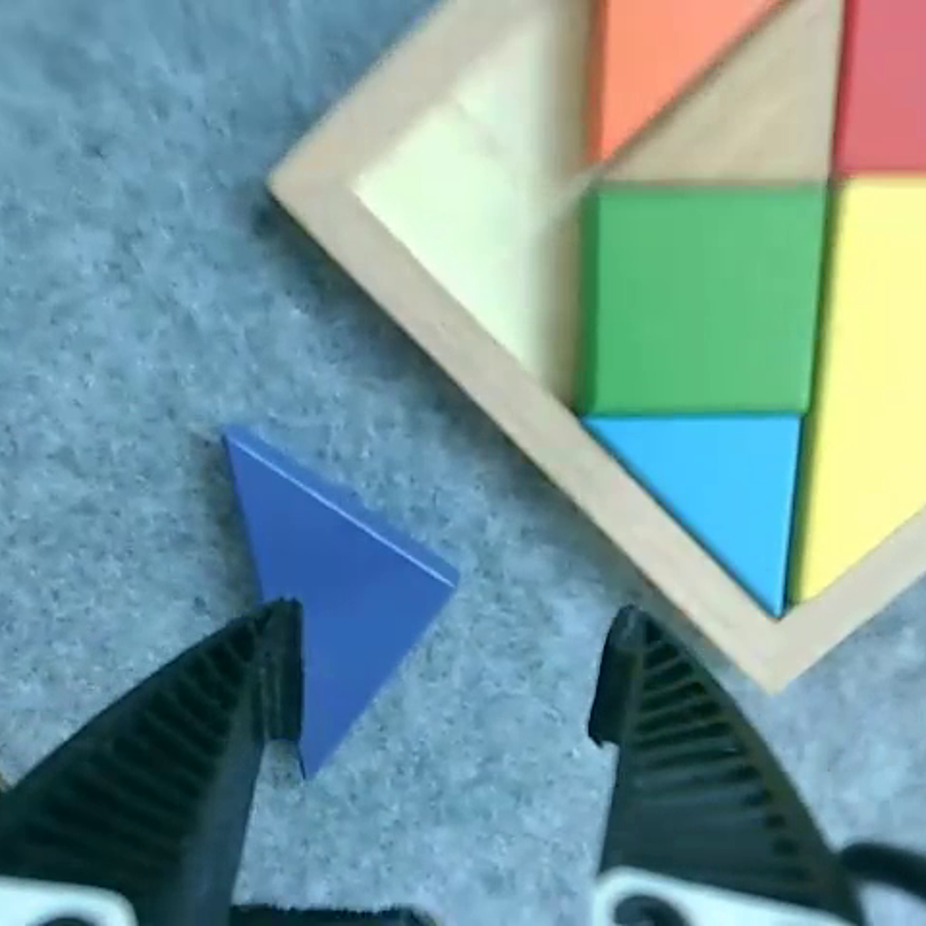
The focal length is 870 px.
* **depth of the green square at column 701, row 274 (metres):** 0.132
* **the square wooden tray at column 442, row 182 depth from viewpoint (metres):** 0.138
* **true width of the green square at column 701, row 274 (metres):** 0.035
